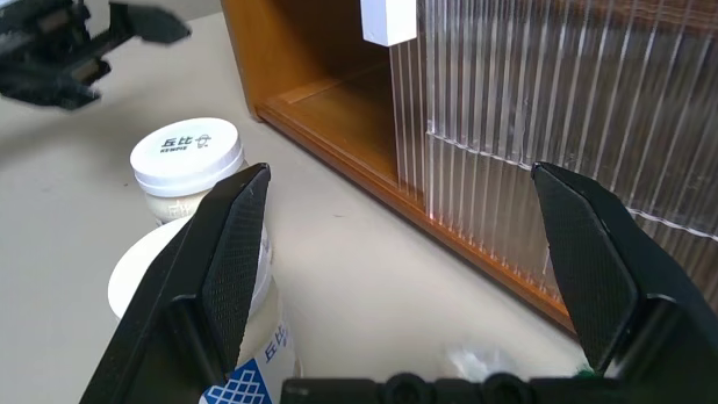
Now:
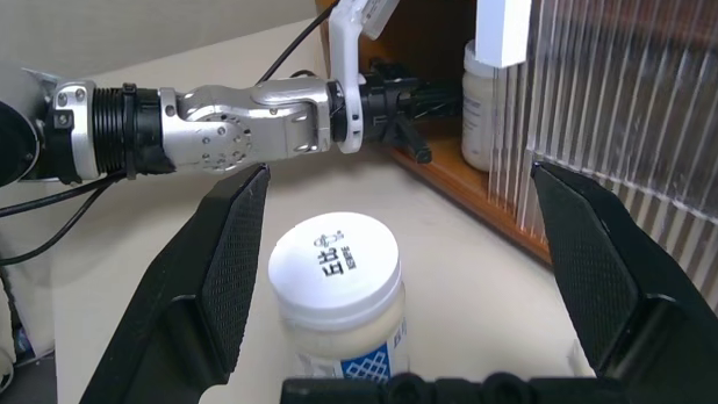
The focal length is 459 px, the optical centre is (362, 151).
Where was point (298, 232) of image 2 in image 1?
[157, 237]
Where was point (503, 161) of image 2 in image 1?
[408, 146]
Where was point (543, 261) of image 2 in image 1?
[450, 249]
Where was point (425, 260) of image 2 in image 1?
[334, 256]
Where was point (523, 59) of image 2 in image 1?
[414, 35]
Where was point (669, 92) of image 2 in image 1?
[554, 64]
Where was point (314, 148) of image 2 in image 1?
hidden
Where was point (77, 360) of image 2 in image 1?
out of view
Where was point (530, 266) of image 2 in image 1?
[442, 255]
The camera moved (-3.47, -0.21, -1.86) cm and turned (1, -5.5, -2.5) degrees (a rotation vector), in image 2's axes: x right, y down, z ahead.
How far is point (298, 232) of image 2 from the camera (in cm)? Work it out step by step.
Same point in image 1: (157, 237)
Lens distortion: small
With the camera's turn undone = (157, 237) rotated by (-1, 5.5, 2.5) degrees = (204, 234)
Disparity in x = 204 - 298 = -94 px
Pixels from centre = 204 - 362 = -158 px
Depth = (focal length * move right - pixels from centre * move ahead) / disparity = (459 * (-3.47) - (-158) * (-1.86)) / (-94) = (-1592.73 - 293.88) / (-94) = -1886.61 / (-94) = 20.1 cm
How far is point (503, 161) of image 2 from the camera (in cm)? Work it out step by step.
Same point in image 1: (408, 146)
Lens distortion: small
With the camera's turn undone = (408, 146) rotated by (-1, 5.5, 2.5) degrees = (453, 157)
Disparity in x = 453 - 503 = -50 px
Pixels from centre = 453 - 362 = 91 px
Depth = (focal length * move right - pixels from centre * move ahead) / disparity = (459 * (-3.47) - 91 * (-1.86)) / (-50) = (-1592.73 - (-169.26)) / (-50) = -1423.47 / (-50) = 28.5 cm
